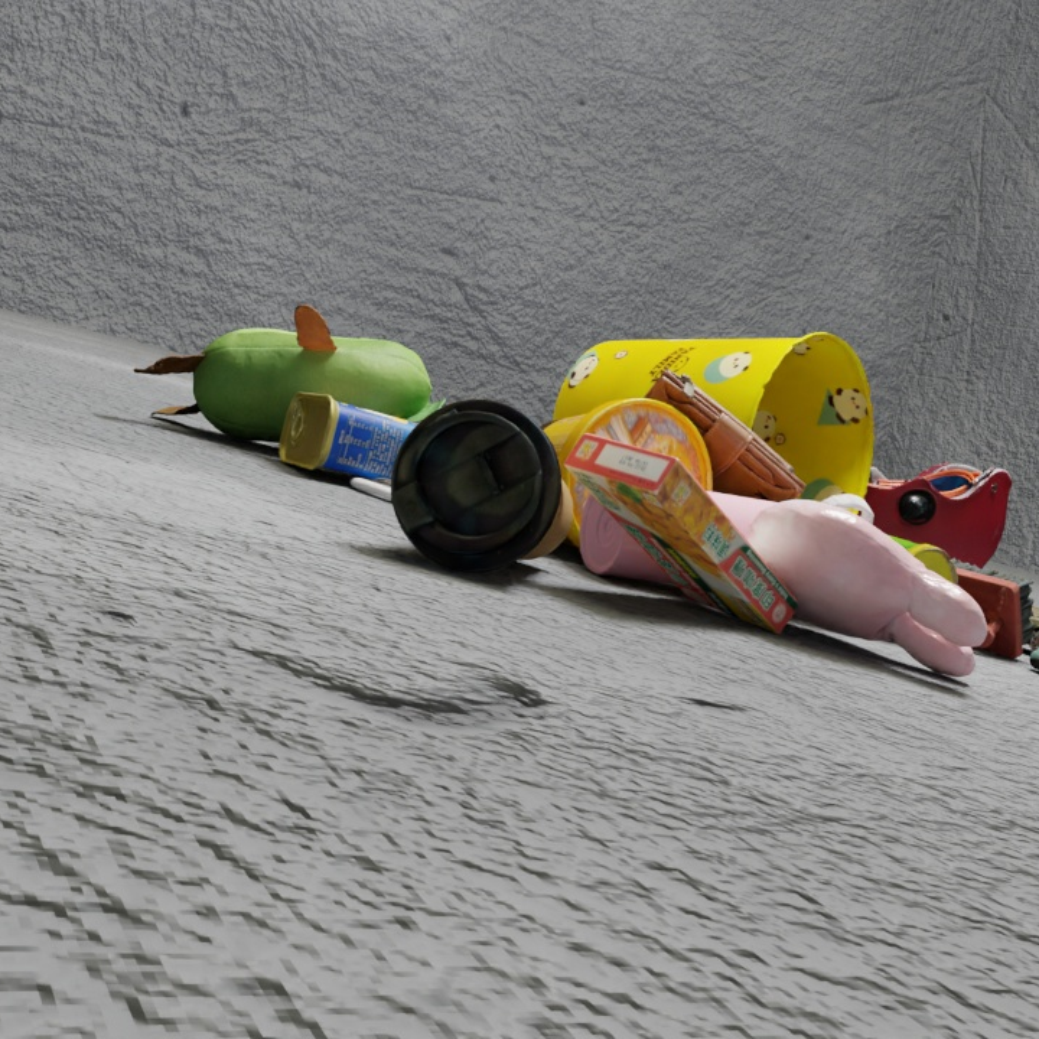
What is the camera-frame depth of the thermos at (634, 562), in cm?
88.7
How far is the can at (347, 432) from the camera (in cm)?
102.6
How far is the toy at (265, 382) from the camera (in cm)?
110.8
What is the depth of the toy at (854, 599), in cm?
80.8
